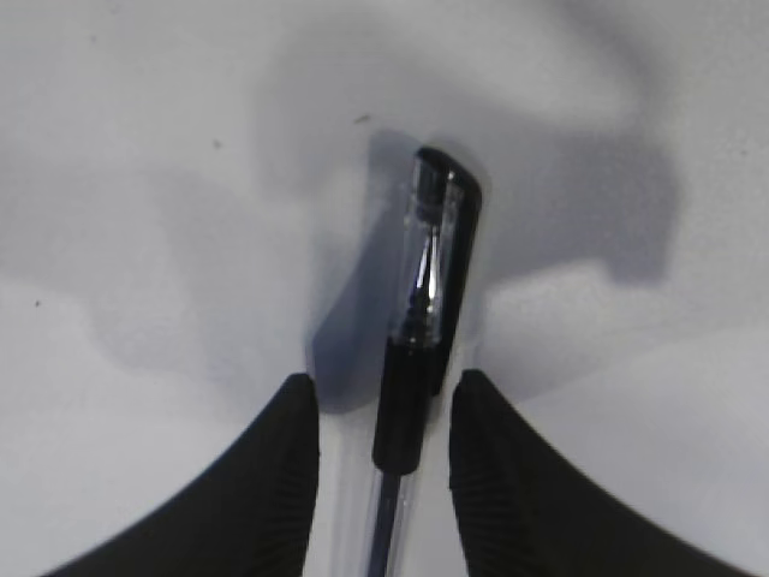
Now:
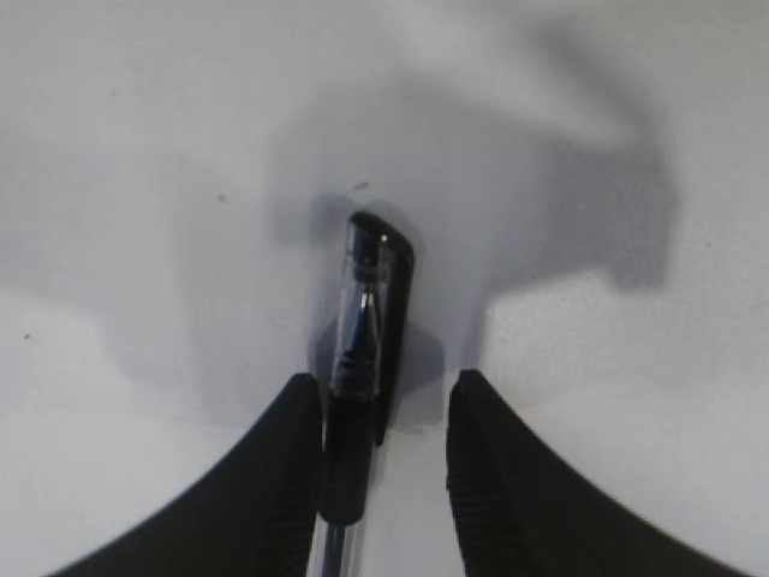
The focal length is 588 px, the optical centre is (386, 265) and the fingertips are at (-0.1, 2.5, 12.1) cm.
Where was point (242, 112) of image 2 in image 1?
[230, 48]
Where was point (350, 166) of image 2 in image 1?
[349, 99]
